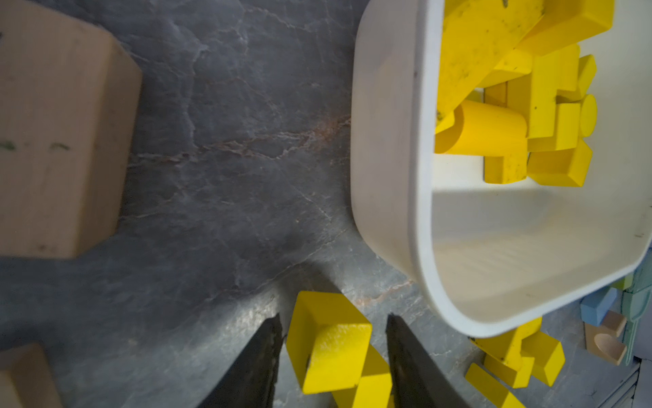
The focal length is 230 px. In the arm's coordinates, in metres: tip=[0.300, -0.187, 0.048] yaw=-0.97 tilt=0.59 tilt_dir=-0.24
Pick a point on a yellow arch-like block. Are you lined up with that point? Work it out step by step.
Yellow arch-like block: at (331, 349)
Going straight down, the gripper lands at: (321, 321)
Gap right in the picture ≈ 0.004 m
Gap up in the picture ≈ -0.012 m
Picture right, in the arm's axes = (cos(yaw), sin(yaw)) = (cos(-0.97), sin(-0.97)) = (0.565, -0.825)
Picture up, in the arm's axes = (-sin(yaw), cos(yaw)) = (0.825, 0.565)
Move = gap right × picture right + gap up × picture up = 0.004 × (0.565, -0.825) + (-0.012) × (0.825, 0.565) = (-0.008, -0.010) m
Target = tip + move = (0.300, -0.187) + (-0.008, -0.010) = (0.292, -0.197) m
Distance to move = √((-0.008)² + (-0.010)²) = 0.013 m
Lined up (within 0.02 m)? 0.013 < 0.02, so yes
